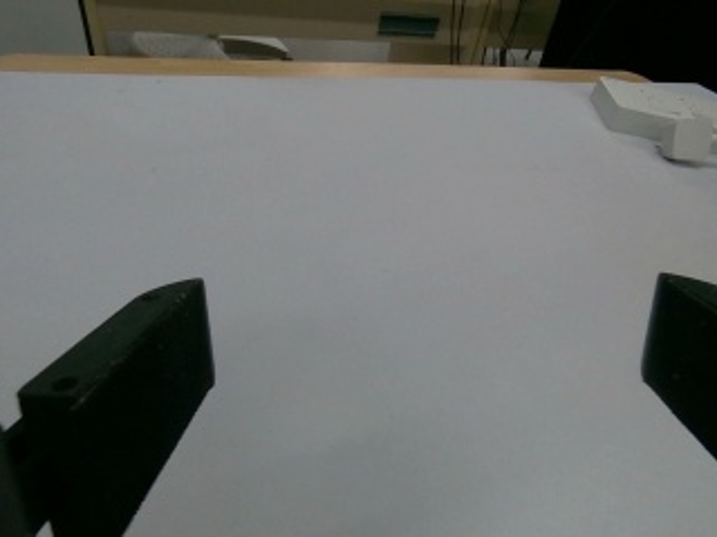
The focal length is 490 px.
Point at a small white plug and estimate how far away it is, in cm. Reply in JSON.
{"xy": [684, 139], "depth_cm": 42.5}
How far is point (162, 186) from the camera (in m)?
0.279
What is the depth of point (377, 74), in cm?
53.2
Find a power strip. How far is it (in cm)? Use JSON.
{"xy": [641, 108], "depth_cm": 46.2}
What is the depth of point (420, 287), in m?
0.251
